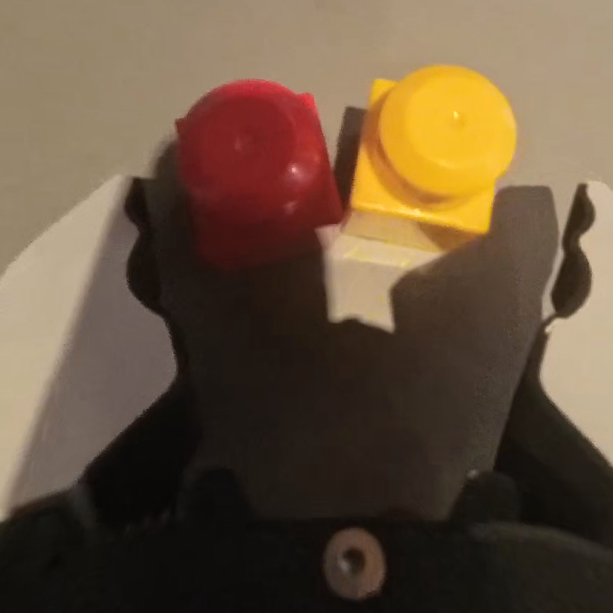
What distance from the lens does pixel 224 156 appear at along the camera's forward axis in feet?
0.299

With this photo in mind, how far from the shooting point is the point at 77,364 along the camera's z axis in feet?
0.262

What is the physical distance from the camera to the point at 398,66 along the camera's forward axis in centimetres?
14.7

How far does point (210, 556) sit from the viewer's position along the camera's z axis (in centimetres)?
5.6

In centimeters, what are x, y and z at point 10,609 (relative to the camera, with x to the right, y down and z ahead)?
(-2.6, 2.6, 5.6)

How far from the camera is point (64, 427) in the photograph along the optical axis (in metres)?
0.073

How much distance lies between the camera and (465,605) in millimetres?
52

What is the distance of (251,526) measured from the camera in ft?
0.190

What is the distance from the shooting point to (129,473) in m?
0.072

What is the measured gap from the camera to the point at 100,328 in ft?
0.277
